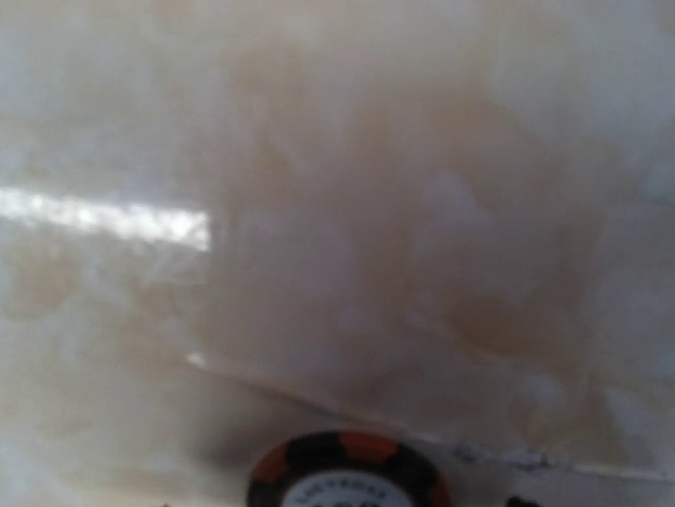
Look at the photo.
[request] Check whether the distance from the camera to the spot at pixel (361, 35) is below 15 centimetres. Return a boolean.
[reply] True
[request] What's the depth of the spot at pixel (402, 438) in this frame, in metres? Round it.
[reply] Approx. 0.09 metres.
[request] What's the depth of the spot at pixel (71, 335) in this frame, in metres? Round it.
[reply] Approx. 0.09 metres.
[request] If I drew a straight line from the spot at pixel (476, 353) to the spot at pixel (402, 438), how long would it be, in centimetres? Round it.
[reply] Approx. 2 centimetres.
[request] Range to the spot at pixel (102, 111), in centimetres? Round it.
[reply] Approx. 7 centimetres.
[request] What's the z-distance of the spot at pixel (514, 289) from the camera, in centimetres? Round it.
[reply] Approx. 8 centimetres.
